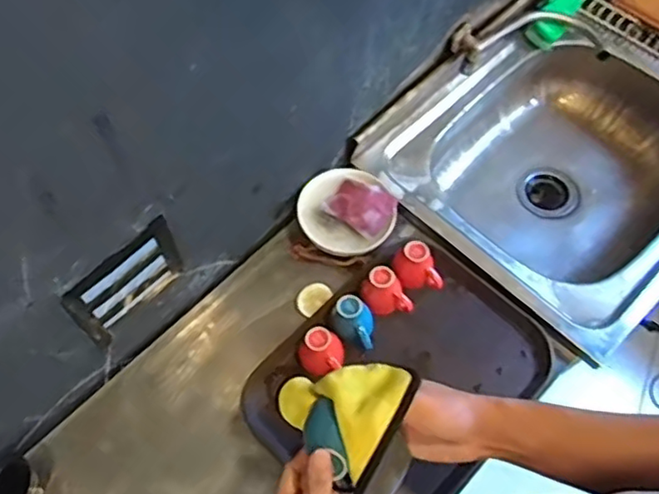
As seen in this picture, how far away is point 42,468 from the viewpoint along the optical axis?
0.82 metres

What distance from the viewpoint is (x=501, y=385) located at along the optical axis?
35.12 inches

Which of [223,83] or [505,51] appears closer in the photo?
[223,83]

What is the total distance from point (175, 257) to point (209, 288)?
144 mm

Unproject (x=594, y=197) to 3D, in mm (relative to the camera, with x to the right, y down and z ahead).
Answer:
(479, -88, 1165)

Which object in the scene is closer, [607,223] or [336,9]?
[336,9]

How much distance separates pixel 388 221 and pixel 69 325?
47.1cm

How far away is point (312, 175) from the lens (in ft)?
3.10

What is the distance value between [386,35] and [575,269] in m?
0.53

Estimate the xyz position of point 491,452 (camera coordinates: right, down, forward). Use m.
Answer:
(0.144, 0.184, 0.557)

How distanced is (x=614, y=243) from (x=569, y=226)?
3.06 inches

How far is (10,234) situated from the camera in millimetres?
552

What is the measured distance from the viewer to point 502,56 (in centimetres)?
116.2

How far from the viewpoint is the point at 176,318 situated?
907 mm

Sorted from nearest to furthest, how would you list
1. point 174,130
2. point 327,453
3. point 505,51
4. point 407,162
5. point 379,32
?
1. point 327,453
2. point 174,130
3. point 379,32
4. point 407,162
5. point 505,51

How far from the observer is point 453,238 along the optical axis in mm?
972

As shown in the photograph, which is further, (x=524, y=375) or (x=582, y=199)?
(x=582, y=199)

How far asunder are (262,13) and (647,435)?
0.53 meters

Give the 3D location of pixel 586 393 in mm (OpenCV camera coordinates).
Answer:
(680, 393, 1683)

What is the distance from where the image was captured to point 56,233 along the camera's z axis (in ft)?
1.96

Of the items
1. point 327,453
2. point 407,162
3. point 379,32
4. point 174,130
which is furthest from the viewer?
point 407,162

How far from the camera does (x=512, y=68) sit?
1155 mm

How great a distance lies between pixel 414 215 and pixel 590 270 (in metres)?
0.34
